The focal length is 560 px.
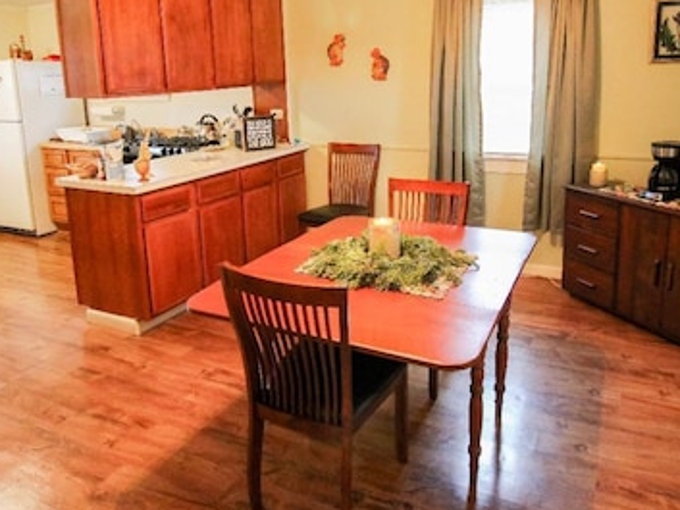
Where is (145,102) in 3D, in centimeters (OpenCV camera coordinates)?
(-190, -150, 534)

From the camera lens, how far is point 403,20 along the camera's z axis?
4.10 metres

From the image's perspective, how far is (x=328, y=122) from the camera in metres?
4.70

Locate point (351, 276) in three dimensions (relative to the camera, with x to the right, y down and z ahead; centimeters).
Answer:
(4, 7, 210)

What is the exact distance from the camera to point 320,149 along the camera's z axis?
15.9 ft

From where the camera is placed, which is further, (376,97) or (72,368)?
(376,97)

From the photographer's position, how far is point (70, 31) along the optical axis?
3.21m

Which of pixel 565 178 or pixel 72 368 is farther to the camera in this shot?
pixel 565 178

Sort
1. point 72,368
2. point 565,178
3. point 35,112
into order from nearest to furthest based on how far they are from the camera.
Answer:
point 72,368 < point 565,178 < point 35,112

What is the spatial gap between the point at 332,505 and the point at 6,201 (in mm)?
4897

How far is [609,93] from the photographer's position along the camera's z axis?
11.9 ft

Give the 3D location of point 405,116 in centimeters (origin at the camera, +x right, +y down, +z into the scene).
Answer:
(52, -111, 434)

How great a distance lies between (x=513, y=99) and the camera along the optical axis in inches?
156

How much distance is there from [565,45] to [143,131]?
373cm

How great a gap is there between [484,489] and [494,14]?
3.13m

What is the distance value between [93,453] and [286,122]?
3.13 m

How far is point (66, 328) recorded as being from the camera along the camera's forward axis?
11.9 ft

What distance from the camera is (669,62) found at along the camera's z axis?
134 inches

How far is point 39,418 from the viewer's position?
2.72 meters

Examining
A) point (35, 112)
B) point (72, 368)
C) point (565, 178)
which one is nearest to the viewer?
point (72, 368)

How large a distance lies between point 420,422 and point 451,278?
32.4 inches

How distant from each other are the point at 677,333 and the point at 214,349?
2581 mm
